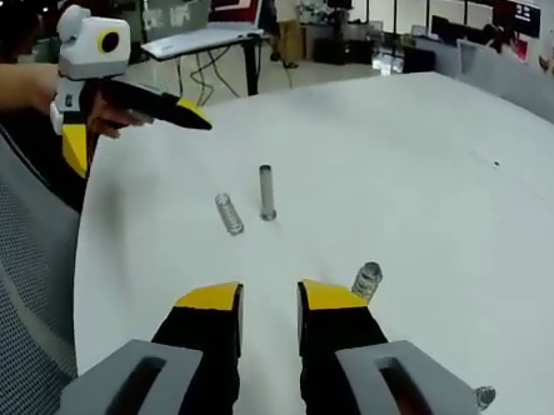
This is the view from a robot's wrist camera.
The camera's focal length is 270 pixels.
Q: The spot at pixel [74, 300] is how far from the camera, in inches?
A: 7 in
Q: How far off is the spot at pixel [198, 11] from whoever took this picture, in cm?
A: 416 cm
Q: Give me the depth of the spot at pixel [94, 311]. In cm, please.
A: 18 cm
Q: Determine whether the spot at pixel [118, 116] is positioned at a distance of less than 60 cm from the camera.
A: yes
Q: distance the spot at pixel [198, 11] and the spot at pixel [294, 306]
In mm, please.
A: 5881 mm
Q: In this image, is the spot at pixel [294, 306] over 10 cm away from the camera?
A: yes
